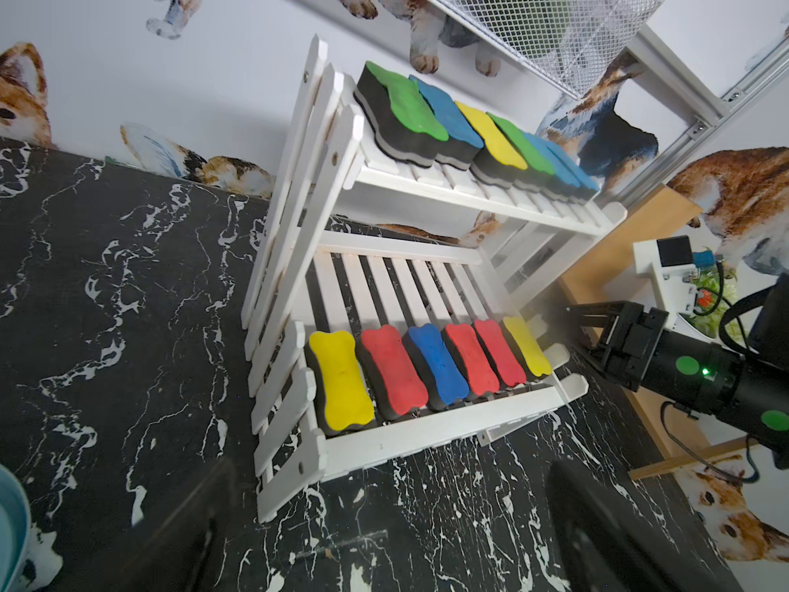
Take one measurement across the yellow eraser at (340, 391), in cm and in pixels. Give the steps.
Real size ~ 6.9 cm
Edges: (324, 332), (350, 426)
Size in pixels = sqrt((350 - 324)**2 + (426 - 332)**2) = 98 px
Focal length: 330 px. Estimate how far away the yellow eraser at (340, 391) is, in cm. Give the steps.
Depth = focal length * real size / size in pixels = 330 * 6.9 / 98 = 23.2 cm
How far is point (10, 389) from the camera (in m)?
0.267
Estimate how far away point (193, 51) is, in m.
0.387
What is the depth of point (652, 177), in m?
0.718
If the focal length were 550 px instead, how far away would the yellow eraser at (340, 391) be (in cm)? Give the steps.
Depth = focal length * real size / size in pixels = 550 * 6.9 / 98 = 38.7 cm
